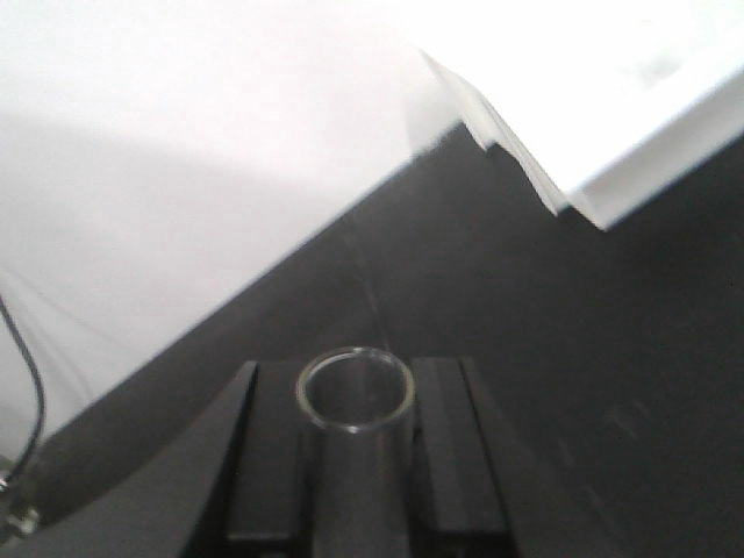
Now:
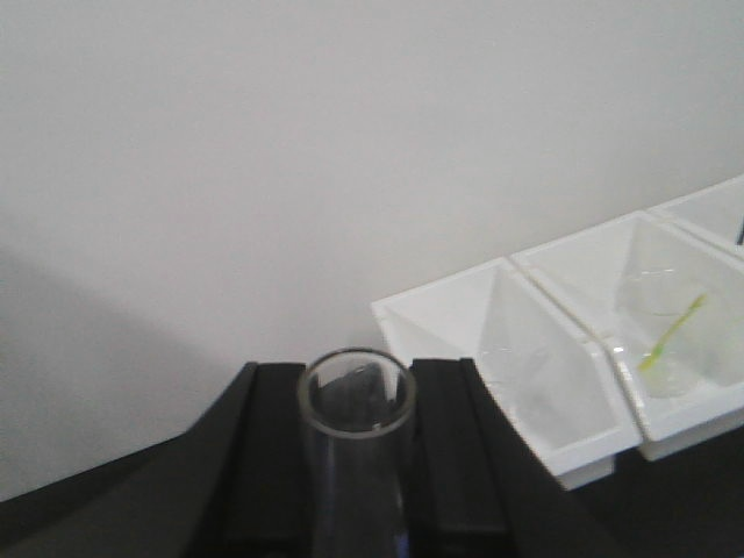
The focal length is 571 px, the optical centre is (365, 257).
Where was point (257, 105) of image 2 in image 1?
out of view
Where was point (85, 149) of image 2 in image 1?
out of view
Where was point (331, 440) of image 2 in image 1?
moved
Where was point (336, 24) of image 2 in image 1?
out of view
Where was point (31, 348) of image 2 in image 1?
[90, 222]
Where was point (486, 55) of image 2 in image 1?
out of view
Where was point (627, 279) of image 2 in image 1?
out of view
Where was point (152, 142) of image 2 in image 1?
out of view
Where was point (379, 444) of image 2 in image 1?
moved
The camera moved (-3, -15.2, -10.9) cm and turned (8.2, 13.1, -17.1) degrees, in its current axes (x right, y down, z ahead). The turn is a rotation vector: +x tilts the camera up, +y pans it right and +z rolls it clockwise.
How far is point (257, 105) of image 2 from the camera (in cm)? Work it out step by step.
Same point in image 1: out of view, so can't triangulate
Depth: about 56.6 cm
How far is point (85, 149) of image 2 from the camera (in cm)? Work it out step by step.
Same point in image 1: out of view, so can't triangulate
Depth: about 54.8 cm
